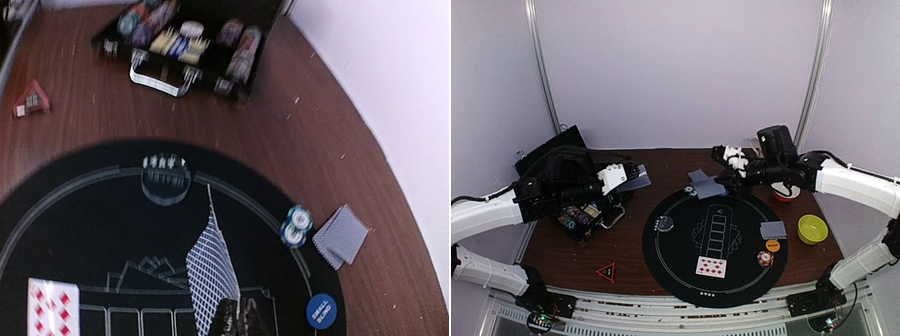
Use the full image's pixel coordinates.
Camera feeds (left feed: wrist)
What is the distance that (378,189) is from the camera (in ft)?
1.413

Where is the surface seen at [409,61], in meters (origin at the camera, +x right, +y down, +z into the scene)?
(0.373, -0.218, 0.408)

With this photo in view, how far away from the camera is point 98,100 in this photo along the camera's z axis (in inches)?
14.07

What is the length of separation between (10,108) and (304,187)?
477mm

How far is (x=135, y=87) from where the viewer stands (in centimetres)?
38.8

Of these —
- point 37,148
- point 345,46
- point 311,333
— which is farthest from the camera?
point 345,46

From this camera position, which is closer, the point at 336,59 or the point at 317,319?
the point at 317,319

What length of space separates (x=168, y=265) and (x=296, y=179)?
0.225 m

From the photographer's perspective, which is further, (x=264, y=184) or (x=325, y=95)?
(x=325, y=95)

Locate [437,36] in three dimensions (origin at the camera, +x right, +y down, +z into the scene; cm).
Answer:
(40.2, -25.2, 33.5)

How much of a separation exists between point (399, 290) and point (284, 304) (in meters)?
0.229

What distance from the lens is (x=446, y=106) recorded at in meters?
0.351

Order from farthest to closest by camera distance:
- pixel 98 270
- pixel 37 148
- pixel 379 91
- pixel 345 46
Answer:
1. pixel 345 46
2. pixel 379 91
3. pixel 37 148
4. pixel 98 270

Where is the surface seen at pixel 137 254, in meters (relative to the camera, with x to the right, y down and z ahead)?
(-0.097, 0.095, 0.269)

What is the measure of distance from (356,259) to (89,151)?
41.0 centimetres

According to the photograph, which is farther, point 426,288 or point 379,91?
point 379,91

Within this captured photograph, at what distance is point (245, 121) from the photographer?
41.4 cm

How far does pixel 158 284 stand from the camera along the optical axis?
0.852 feet

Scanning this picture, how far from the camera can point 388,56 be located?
0.448 m

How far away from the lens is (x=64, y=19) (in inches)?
17.09

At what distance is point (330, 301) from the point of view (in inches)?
11.61

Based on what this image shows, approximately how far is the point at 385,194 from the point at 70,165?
1.717 feet

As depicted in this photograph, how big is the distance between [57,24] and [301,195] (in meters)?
0.587
